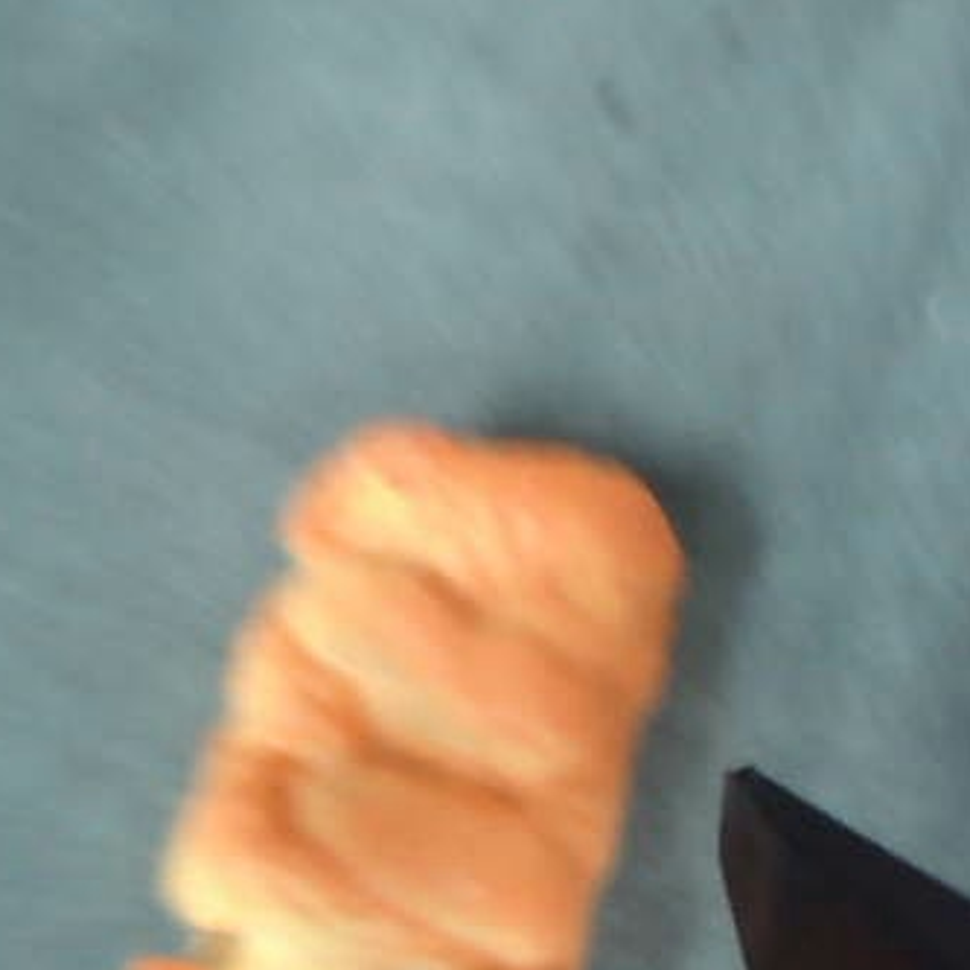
how far forward along the gripper's pointing direction is the lumpy golden-orange bread relative to the finger tips
Report lengths in meters. 0.035 m or so.
Do the fingers need to come up or go down in the wrist cam's view to aim at the lumpy golden-orange bread? The gripper should go down.
Lateral offset, tool tip to the lumpy golden-orange bread, in meters? 0.009 m to the right, approximately.
